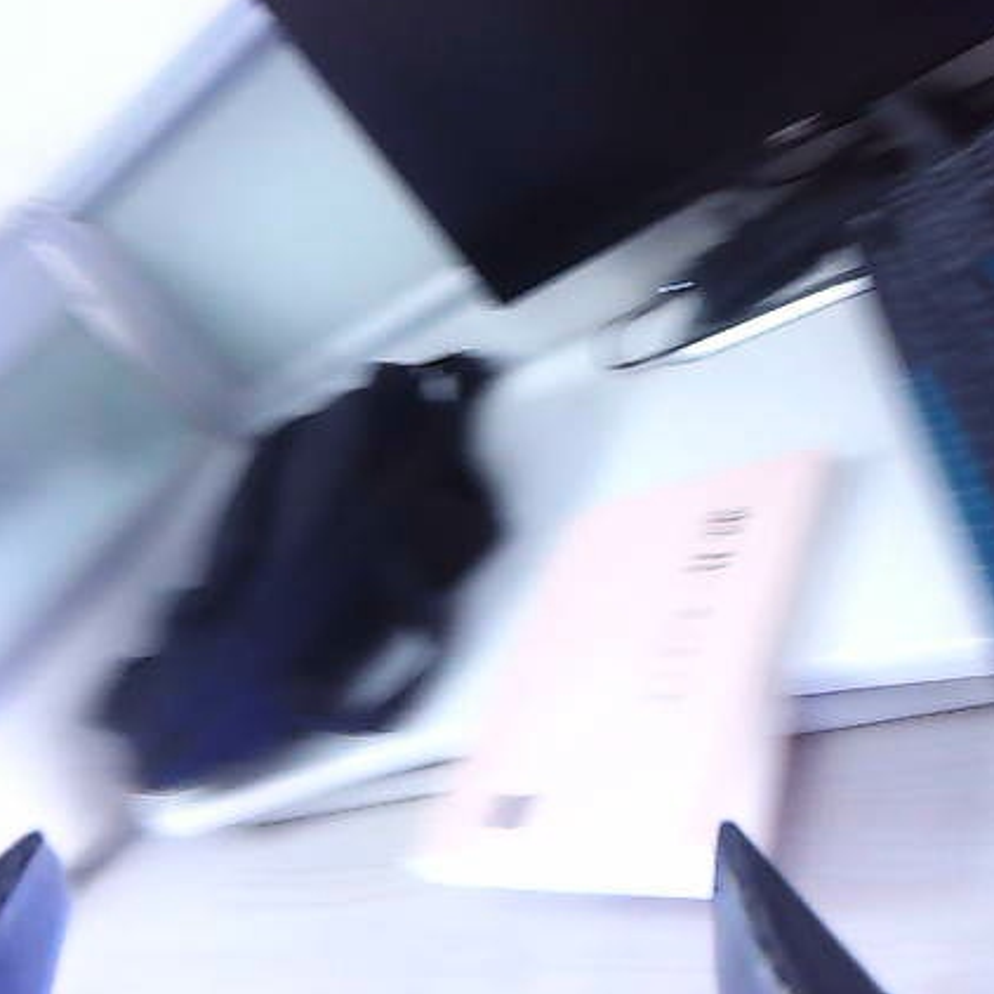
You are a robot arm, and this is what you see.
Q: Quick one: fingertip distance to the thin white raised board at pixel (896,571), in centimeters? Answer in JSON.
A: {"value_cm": 36.5}
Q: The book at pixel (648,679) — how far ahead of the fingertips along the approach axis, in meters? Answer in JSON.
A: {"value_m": 0.259}
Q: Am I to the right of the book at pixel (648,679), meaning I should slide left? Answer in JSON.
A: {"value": false}
